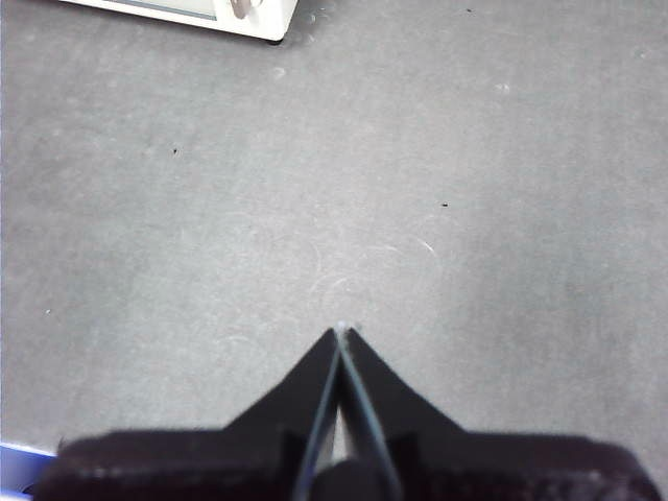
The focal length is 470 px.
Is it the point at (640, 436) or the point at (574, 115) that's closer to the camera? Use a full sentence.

The point at (640, 436) and the point at (574, 115) differ in depth, and the closer of them is the point at (640, 436).

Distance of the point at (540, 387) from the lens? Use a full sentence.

The camera sees the point at (540, 387) at a depth of 0.359 m.

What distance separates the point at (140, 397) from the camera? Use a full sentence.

From where the picture was taken, the point at (140, 397) is about 0.343 m away.

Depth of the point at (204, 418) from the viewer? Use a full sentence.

The point at (204, 418) appears at a camera distance of 0.339 m.

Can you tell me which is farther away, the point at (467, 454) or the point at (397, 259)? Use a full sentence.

Depth comparison of the point at (467, 454) and the point at (397, 259): the farther is the point at (397, 259).

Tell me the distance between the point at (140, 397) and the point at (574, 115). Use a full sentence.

As the crow flies, the point at (140, 397) to the point at (574, 115) is 0.459 m.

